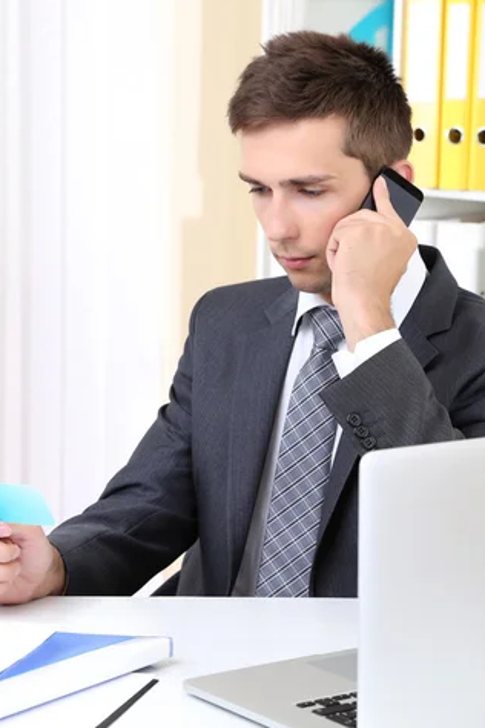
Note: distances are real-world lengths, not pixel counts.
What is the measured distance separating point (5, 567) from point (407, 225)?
846 millimetres

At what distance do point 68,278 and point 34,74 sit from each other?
510 mm

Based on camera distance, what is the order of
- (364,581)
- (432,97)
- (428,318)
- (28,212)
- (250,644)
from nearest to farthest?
1. (364,581)
2. (250,644)
3. (428,318)
4. (432,97)
5. (28,212)

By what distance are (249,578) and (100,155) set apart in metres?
2.54

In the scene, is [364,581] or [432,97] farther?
[432,97]

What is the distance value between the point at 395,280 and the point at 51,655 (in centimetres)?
88

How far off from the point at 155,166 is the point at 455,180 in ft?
4.07

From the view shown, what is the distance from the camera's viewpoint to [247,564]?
307 cm

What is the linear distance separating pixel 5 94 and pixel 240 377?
87.3 inches

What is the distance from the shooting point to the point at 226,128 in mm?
5918

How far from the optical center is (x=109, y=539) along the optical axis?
9.69 ft

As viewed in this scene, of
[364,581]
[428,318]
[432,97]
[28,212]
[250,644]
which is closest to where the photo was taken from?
[364,581]

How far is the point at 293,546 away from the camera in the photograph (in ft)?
9.54

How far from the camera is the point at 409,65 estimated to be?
456 cm

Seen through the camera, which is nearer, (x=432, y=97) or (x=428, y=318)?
(x=428, y=318)

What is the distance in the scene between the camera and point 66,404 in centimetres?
553

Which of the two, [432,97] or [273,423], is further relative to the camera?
[432,97]

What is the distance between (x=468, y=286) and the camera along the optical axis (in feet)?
15.0

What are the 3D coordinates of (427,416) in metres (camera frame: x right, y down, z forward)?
(0.21, 0.06, 2.61)

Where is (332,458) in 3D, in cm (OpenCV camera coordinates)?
(12, 12, 294)

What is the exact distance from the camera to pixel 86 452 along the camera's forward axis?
18.3ft

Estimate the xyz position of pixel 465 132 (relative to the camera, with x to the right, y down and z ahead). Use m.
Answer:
(0.44, -0.46, 4.49)

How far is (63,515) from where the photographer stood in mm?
5612
